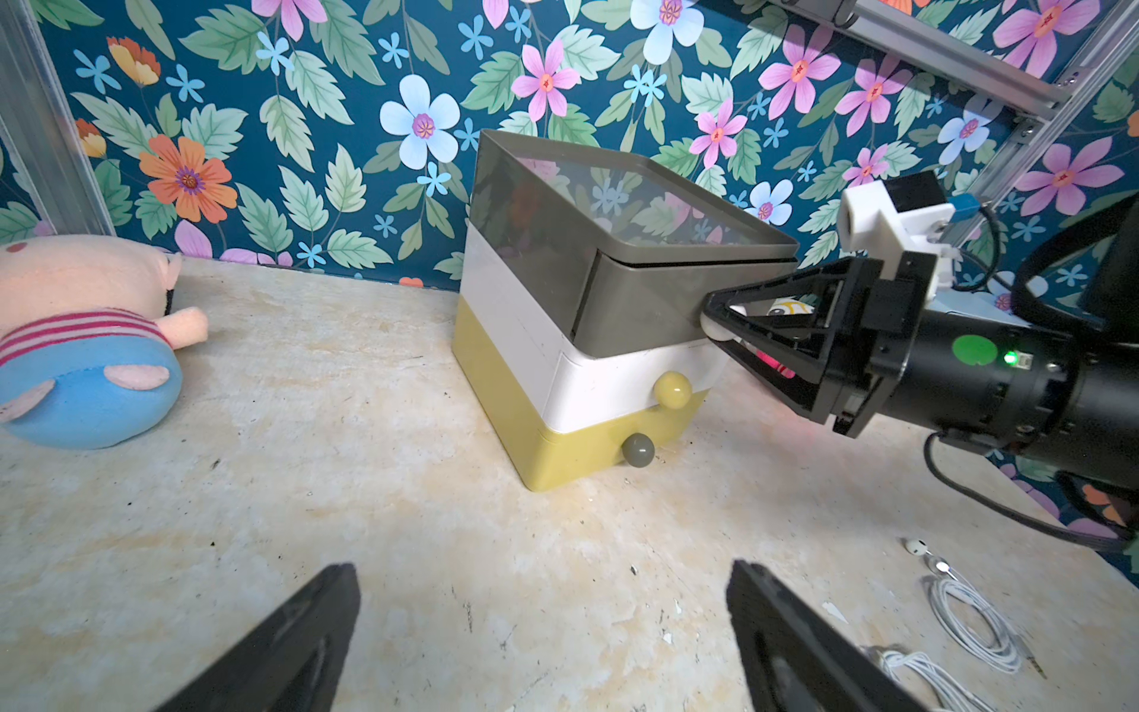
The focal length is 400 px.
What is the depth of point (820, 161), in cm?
57.6
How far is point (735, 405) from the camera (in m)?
0.523
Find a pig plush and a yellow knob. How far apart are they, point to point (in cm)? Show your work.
Pig plush: at (92, 337), depth ~ 25.8 cm
Yellow knob: at (670, 389), depth ~ 31.1 cm
Gap in the image plane ~ 39.4 cm
Depth gap = 31.1 - 25.8 = 5.3 cm
Total distance = sqrt(gap in the image plane**2 + depth gap**2) = sqrt(39.4**2 + 5.3**2) = 39.8 cm
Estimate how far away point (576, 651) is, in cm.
26.1
